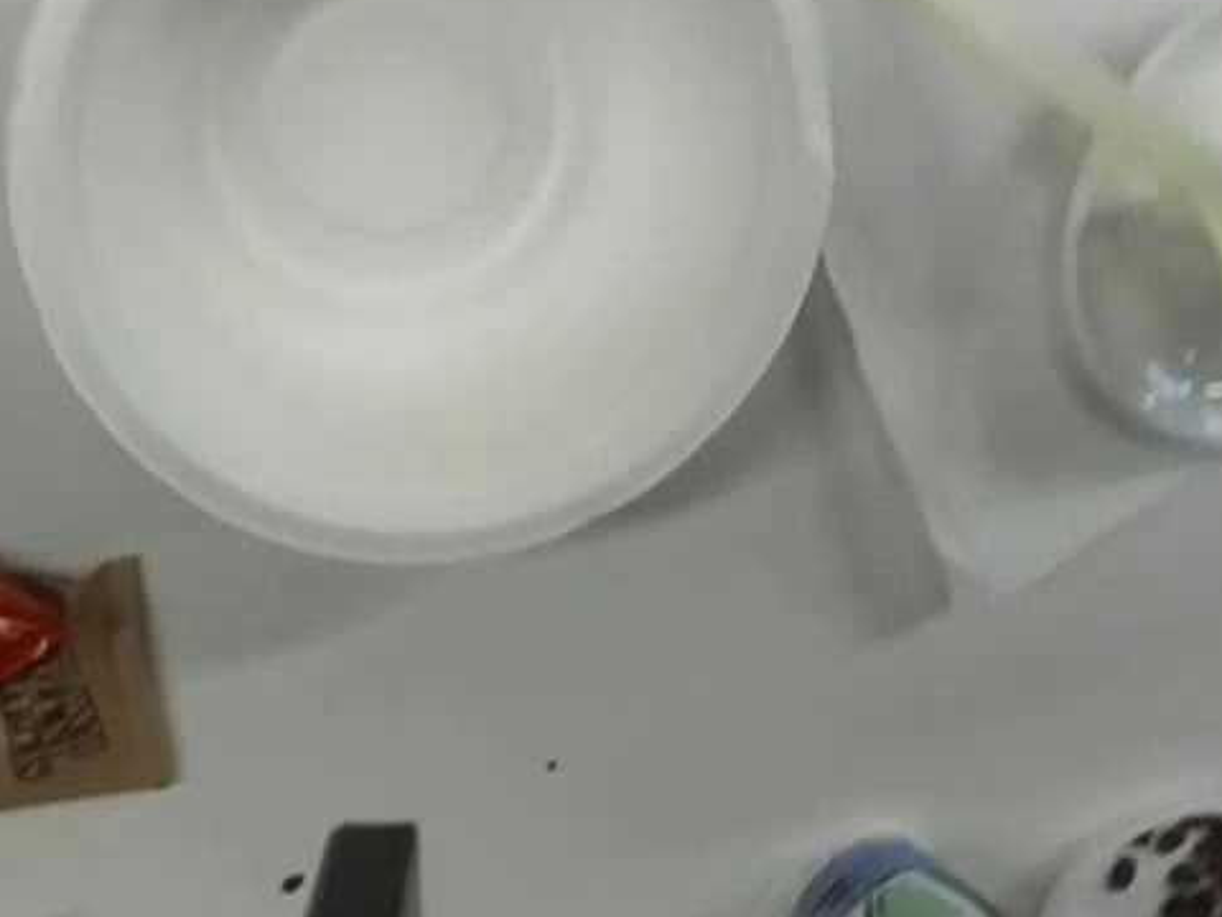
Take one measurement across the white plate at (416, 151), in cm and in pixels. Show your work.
Real size ≈ 15.3 cm
Edge pixels: (23, 258), (811, 61)
Apparent size = √((811 - 23)² + (258 - 61)²) = 812 px
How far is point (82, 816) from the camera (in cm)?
45.9
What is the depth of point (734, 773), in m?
0.509
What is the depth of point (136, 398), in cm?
35.5
